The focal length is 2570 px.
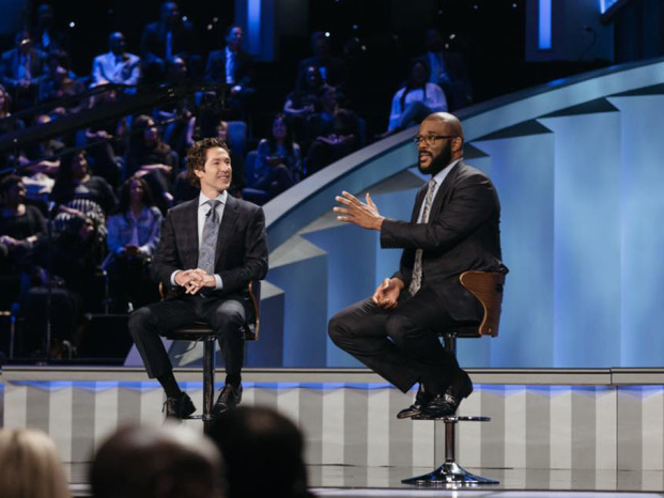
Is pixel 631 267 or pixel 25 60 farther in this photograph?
pixel 25 60

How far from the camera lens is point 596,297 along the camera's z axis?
13393mm

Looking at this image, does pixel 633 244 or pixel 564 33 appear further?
pixel 564 33

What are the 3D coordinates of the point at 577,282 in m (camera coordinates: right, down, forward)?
(1.28, 0.18, 13.41)

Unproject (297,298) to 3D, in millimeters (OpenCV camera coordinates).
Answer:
(-170, 247, 12797)

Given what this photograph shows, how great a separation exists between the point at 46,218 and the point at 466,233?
28.2 ft

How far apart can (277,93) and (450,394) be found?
14.4 meters

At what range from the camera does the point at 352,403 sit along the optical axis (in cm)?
1121

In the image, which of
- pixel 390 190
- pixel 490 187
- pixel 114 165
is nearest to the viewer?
pixel 490 187

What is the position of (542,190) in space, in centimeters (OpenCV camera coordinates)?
(110, -30, 1340)

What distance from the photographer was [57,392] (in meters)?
11.5

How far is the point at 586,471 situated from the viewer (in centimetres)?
1050

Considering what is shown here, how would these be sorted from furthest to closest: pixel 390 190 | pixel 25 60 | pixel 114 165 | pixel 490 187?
pixel 25 60
pixel 114 165
pixel 390 190
pixel 490 187

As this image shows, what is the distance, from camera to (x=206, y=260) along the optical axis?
9.98 m

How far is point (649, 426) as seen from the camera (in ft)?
35.1

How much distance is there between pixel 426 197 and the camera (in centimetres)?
950

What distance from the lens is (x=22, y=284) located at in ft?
52.5

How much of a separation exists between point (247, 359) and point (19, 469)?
933 cm

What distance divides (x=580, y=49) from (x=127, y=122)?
510 centimetres

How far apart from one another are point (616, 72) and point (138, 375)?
3.41m

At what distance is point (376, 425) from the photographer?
36.7ft

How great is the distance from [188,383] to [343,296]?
6.53 feet

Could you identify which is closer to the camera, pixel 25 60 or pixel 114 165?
pixel 114 165
